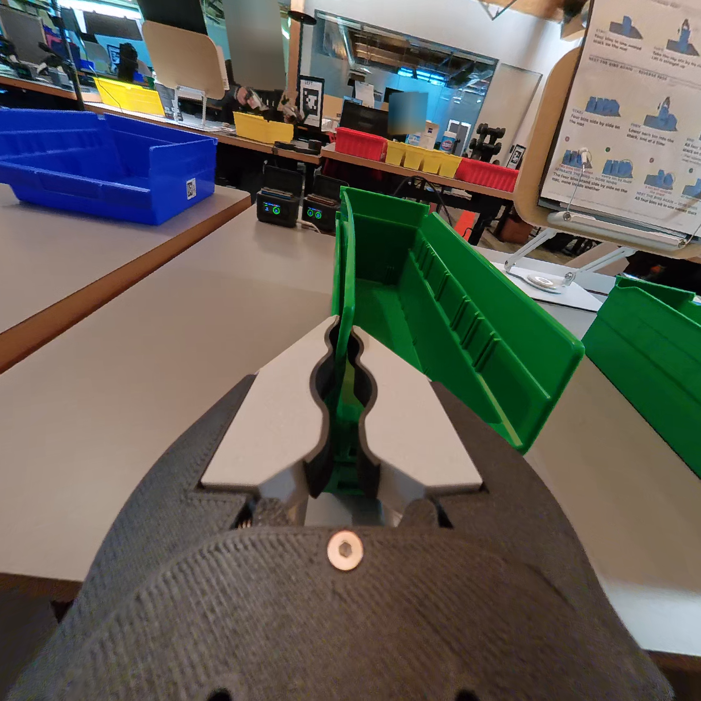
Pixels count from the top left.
the spot at (423, 624)/the spot at (543, 263) closer to camera:
The spot at (423, 624).
the spot at (543, 263)–the spot at (576, 11) distance:
773.1 cm.
farther target (the spot at (576, 11), the spot at (150, 384)):
The spot at (576, 11).
the spot at (423, 624) ↔ the spot at (559, 213) distance:
56.1 cm.
distance camera to the spot at (559, 213):
44.4 cm.
the spot at (205, 403) observed depth:
22.3 cm.
real distance the spot at (150, 384) to the spot at (436, 210):
336.5 cm.
